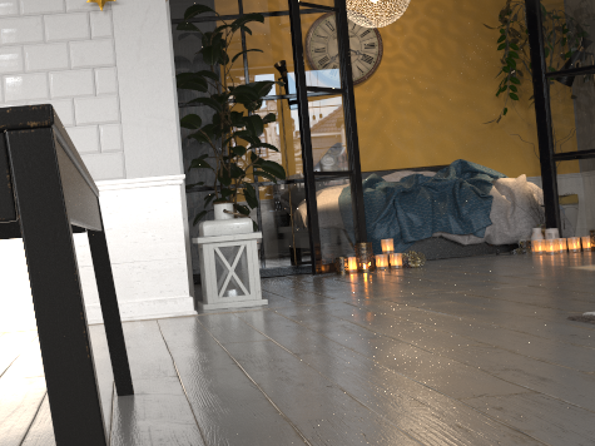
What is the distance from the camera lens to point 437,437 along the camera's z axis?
1.74 meters

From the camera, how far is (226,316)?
4.46 metres

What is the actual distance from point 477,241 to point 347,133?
1352mm

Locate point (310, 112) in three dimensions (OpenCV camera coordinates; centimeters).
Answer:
(8, -72, 721)

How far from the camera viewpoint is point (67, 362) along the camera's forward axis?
0.84m

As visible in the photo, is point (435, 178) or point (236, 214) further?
point (435, 178)

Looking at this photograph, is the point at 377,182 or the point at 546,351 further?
the point at 377,182

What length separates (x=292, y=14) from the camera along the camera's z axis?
7114 millimetres

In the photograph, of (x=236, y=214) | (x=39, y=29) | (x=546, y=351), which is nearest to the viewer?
(x=546, y=351)

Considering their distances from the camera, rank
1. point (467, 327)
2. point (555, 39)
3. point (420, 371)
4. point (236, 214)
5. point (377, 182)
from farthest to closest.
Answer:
point (377, 182) → point (555, 39) → point (236, 214) → point (467, 327) → point (420, 371)

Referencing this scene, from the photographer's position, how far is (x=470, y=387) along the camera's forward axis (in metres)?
2.20

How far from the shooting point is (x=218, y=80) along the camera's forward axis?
6941 millimetres

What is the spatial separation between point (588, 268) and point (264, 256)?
2.47m

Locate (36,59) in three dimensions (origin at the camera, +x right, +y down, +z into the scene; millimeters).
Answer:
(-1091, -687, 4559)

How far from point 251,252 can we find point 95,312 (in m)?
0.76

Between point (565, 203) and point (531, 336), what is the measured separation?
4947 millimetres

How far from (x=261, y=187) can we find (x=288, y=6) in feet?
4.03

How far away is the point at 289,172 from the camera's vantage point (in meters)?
7.57

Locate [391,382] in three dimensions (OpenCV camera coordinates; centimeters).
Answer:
(19, 33, 234)

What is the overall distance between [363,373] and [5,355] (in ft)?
4.97

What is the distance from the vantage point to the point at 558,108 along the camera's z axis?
7.76 m

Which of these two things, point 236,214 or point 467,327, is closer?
point 467,327

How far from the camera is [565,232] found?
7.78 metres
